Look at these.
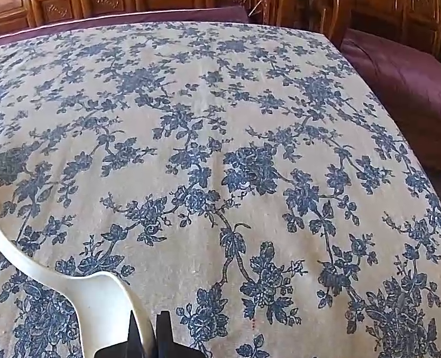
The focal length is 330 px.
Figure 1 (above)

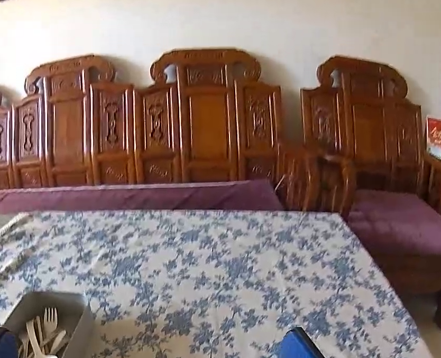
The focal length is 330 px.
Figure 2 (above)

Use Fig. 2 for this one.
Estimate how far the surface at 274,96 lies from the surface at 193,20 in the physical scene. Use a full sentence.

The direct distance between the surface at 193,20 and the surface at 274,96 works out to 541 millimetres.

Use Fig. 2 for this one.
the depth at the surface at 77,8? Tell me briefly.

The surface at 77,8 is at a depth of 1453 millimetres.

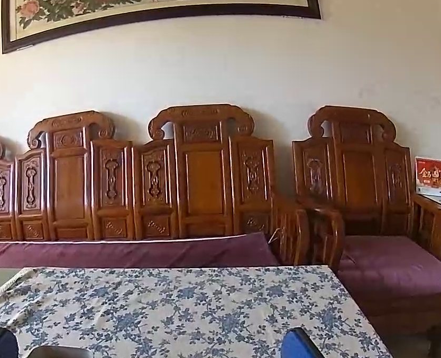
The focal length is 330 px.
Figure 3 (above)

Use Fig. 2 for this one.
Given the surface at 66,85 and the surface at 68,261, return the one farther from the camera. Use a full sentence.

Out of the surface at 66,85 and the surface at 68,261, the one further from the camera is the surface at 66,85.

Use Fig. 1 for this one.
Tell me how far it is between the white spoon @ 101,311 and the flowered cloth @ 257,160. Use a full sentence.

The straight-line distance between the white spoon @ 101,311 and the flowered cloth @ 257,160 is 196 millimetres.

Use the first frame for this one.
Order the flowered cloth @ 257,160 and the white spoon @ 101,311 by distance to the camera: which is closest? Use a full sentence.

Of the two, the flowered cloth @ 257,160 and the white spoon @ 101,311, the one nearest the camera is the white spoon.

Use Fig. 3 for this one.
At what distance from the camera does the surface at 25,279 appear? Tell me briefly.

The depth of the surface at 25,279 is 836 millimetres.

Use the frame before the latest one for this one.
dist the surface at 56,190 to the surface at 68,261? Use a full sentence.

Taking depth into account, the surface at 56,190 and the surface at 68,261 are 949 millimetres apart.

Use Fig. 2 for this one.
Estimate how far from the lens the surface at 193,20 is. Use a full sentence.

The z-distance from the camera to the surface at 193,20 is 1498 millimetres.

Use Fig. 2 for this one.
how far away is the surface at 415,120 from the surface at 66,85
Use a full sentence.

distance from the surface at 66,85 to the surface at 415,120 is roughly 1830 millimetres

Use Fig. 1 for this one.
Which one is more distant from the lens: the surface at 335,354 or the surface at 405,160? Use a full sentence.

Of the pair the surface at 335,354 and the surface at 405,160, the one farther out is the surface at 405,160.

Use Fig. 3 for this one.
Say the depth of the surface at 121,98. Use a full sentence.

From the look of it, the surface at 121,98 is 1645 millimetres from the camera.

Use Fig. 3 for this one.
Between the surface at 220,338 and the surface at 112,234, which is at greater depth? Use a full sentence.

Between the surface at 112,234 and the surface at 220,338, the one that lies farther from the camera is the surface at 112,234.

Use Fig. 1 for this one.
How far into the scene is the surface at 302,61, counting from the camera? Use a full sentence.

The surface at 302,61 has a depth from the camera of 482 millimetres.

